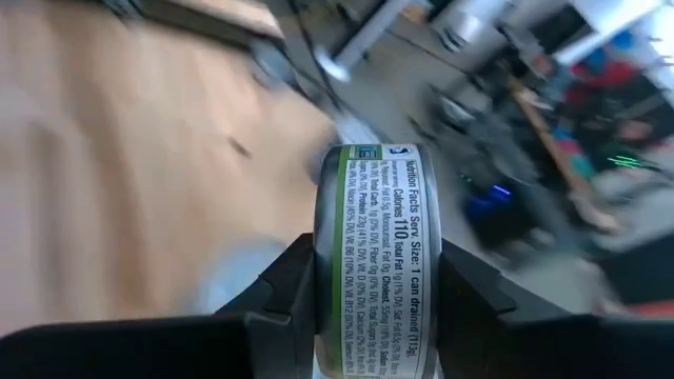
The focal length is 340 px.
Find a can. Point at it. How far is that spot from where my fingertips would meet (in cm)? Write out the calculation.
Where the fingertips would meet: at (376, 249), depth ~ 10.9 cm
Can: at (377, 237), depth ~ 8.8 cm
Forward = object depth - fingertip depth = 8.8 - 10.9 = -2.1 cm
Right of the fingertips ~ -0.2 cm
Down from the fingertips ~ -0.7 cm
Straight-line distance = sqrt(forward**2 + right**2 + down**2) = sqrt((-2.1)**2 + (-0.2)**2 + (-0.7)**2) = 2.2 cm
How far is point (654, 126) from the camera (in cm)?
222.3
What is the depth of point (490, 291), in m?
0.069
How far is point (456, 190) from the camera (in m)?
2.714
